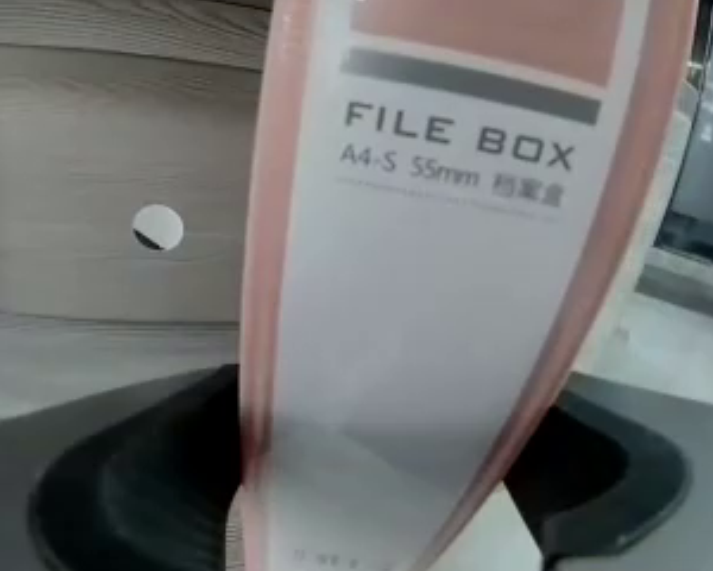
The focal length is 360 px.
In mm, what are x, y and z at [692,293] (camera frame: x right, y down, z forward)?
(2662, 213, 2276)

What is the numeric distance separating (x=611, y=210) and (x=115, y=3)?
34.1 cm

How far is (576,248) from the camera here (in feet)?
0.152

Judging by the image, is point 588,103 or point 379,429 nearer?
point 588,103

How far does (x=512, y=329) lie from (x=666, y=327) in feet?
8.896

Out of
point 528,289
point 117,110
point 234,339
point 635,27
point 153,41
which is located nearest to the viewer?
point 635,27

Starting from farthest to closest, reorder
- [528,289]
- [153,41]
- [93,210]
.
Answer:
[93,210], [153,41], [528,289]

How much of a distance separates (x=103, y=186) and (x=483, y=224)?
355 mm

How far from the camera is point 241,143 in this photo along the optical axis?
0.307 meters

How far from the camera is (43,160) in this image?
252 mm

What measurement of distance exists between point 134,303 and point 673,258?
3673mm

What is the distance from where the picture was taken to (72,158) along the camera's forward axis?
261 mm

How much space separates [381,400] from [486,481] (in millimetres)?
33

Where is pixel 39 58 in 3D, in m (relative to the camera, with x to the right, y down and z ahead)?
(-0.273, -0.174, 0.203)

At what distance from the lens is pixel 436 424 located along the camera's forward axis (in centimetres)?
6.5

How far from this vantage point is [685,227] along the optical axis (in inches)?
97.20

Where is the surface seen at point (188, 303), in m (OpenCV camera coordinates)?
(-0.182, 0.024, 0.379)

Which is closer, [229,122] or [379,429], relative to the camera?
[379,429]

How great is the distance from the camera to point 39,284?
1.012 feet

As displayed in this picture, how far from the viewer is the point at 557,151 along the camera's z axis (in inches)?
1.60

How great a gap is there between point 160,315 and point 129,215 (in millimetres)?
119

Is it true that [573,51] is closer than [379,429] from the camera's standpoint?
Yes

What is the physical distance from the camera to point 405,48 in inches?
1.50
